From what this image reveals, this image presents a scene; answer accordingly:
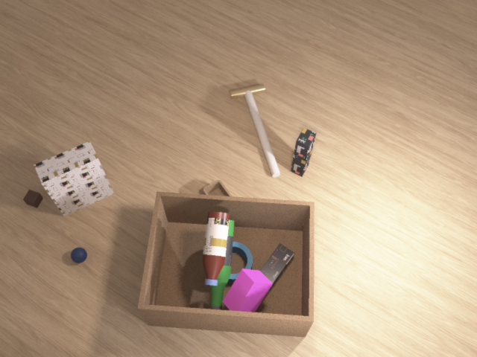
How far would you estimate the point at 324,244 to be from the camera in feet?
4.823

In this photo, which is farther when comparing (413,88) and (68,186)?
(413,88)

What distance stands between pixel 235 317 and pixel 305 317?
0.518 ft

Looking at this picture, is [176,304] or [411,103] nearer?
[176,304]

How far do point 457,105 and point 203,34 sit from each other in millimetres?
871

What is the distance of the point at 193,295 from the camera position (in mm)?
1398

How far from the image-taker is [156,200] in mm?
1344

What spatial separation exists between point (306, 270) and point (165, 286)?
378 mm

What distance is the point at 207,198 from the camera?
53.02 inches

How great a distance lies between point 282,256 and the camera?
1.410 m

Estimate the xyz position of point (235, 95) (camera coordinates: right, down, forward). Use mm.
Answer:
(-11, -262, 1683)

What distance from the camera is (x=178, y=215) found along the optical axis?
1.450 meters

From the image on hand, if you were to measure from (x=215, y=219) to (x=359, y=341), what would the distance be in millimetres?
480

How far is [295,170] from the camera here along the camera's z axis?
1557mm

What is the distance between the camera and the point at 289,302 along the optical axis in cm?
139.0

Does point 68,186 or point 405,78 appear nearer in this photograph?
point 68,186

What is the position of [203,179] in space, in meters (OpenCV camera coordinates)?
(-0.104, 0.003, 1.565)
